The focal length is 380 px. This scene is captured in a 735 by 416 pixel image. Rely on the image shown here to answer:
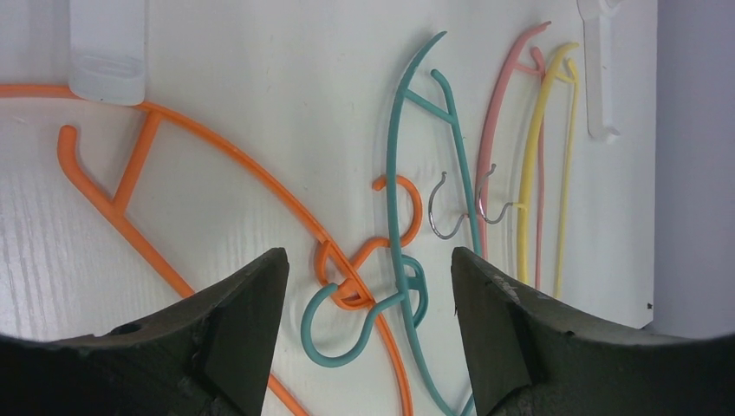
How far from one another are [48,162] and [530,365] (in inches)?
8.68

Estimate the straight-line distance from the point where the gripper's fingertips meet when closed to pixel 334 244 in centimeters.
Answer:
12.0

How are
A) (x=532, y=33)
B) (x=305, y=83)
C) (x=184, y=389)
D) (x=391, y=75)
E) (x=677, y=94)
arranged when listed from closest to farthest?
1. (x=184, y=389)
2. (x=305, y=83)
3. (x=391, y=75)
4. (x=532, y=33)
5. (x=677, y=94)

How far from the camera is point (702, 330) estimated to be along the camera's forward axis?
2.135 feet

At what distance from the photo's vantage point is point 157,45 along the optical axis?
0.20 meters

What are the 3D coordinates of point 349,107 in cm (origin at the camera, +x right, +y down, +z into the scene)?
(-1.8, -7.5, 27.6)

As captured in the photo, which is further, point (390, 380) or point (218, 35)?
point (390, 380)

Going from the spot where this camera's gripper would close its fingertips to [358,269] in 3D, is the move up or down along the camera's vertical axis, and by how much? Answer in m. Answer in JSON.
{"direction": "down", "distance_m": 0.027}

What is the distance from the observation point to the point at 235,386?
9.2cm

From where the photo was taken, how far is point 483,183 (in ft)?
1.18

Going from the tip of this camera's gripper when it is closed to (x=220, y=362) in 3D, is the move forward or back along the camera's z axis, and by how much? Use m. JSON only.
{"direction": "back", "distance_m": 0.066}

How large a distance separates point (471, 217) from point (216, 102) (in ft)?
0.78

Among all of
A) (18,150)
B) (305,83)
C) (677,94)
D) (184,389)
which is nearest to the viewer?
(184,389)

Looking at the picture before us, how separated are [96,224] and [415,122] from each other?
231 millimetres

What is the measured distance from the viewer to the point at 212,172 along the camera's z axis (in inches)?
8.74

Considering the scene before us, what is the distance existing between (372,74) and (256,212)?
13.7 centimetres

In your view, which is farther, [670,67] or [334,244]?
[670,67]

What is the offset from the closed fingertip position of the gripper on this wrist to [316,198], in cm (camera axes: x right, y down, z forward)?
(-3.8, -2.6, 11.4)

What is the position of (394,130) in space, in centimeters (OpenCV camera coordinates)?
(1.7, -6.1, 29.1)

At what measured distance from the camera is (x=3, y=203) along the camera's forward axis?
16.9 centimetres

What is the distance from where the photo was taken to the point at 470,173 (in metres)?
0.36

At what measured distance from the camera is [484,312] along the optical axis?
104 millimetres

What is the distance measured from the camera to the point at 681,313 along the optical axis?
67.1 centimetres

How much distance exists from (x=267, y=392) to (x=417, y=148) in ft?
0.70

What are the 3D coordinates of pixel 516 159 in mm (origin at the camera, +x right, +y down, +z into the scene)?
(152, -54, 399)

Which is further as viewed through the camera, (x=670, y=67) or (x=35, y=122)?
(x=670, y=67)

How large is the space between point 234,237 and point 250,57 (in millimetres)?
112
